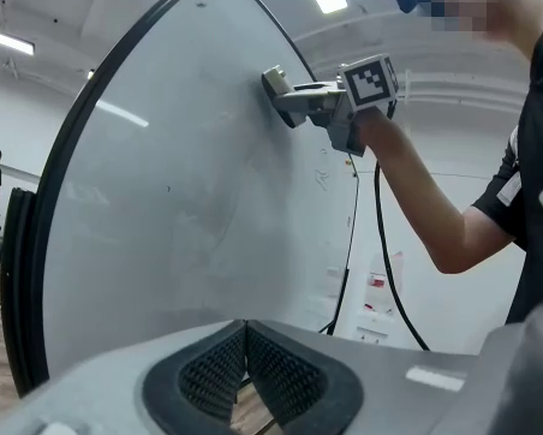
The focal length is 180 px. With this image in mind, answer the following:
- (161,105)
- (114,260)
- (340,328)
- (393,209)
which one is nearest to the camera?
(114,260)

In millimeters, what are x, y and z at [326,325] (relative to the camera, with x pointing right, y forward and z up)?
(299, 846, -552)

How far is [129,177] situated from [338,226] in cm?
78.1

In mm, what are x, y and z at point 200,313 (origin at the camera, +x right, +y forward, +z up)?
(-104, 233, -143)

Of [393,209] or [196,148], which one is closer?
[196,148]

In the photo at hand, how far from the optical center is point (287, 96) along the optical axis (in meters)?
0.275

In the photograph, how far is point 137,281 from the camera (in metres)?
0.164

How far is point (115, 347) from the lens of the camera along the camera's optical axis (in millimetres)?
133

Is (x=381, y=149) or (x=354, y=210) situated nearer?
(x=381, y=149)

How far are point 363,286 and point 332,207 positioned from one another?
107.7 centimetres

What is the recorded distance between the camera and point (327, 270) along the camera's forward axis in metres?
0.727

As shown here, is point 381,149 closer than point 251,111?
Yes

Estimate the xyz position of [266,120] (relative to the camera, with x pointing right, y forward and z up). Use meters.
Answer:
(-0.007, 0.340, 0.191)

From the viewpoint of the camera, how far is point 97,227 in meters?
0.131

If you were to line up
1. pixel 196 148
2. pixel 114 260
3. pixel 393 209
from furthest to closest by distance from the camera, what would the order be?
1. pixel 393 209
2. pixel 196 148
3. pixel 114 260

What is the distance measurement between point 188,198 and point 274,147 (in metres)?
0.223

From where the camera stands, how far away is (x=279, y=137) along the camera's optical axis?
0.379 m

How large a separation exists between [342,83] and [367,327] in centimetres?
163.3

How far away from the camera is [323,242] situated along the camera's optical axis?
0.647 m

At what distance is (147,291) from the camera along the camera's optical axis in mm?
172

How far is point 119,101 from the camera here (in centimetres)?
13.7

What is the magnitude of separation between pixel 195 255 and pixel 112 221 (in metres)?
0.114

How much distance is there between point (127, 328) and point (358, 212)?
1870mm
